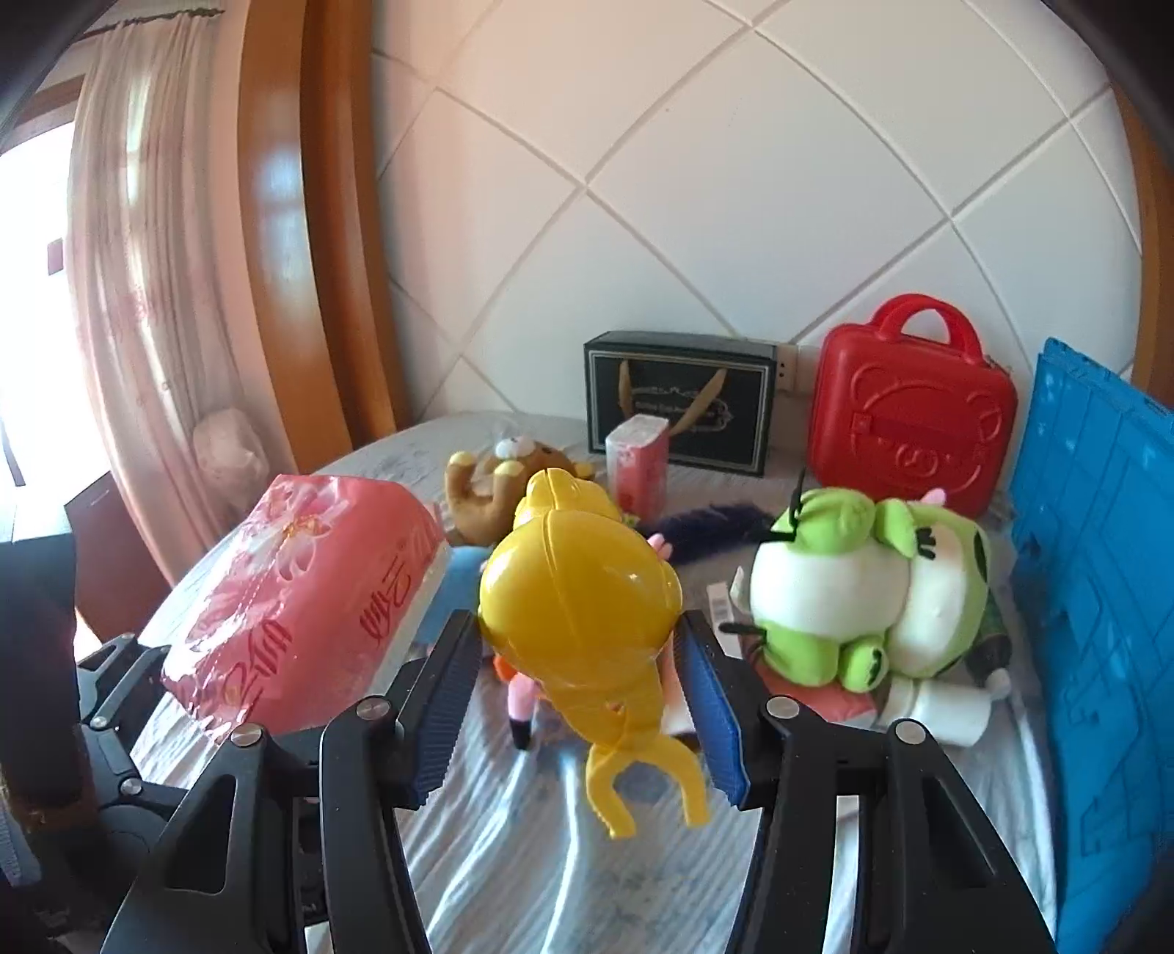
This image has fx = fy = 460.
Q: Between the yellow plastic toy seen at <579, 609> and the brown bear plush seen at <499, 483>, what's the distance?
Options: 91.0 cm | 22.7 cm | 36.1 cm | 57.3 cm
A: 36.1 cm
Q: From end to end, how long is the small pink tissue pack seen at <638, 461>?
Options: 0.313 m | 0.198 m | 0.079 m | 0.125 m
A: 0.125 m
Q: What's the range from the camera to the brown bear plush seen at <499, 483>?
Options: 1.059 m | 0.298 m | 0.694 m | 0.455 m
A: 0.455 m
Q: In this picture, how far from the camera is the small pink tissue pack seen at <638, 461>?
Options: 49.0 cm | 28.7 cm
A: 49.0 cm
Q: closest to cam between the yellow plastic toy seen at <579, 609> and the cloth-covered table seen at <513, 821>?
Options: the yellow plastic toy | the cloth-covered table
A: the yellow plastic toy
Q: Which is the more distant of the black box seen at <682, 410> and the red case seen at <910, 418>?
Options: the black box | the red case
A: the black box
